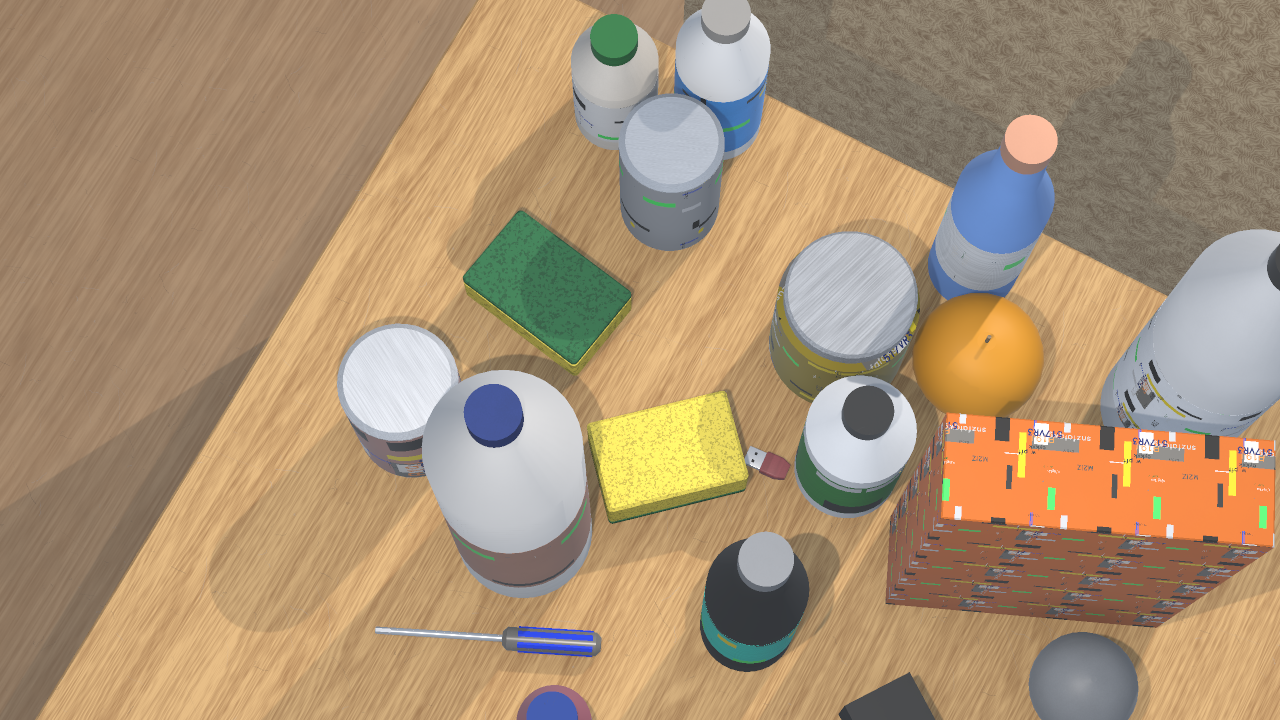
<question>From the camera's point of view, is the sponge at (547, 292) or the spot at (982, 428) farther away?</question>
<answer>the sponge at (547, 292)</answer>
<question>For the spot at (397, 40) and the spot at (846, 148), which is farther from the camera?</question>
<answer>the spot at (397, 40)</answer>
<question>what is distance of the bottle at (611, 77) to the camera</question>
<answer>~1.40 meters</answer>
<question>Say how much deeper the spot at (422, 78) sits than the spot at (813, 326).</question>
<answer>~1.12 meters</answer>
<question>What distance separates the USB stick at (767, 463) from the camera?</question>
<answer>~1.43 meters</answer>
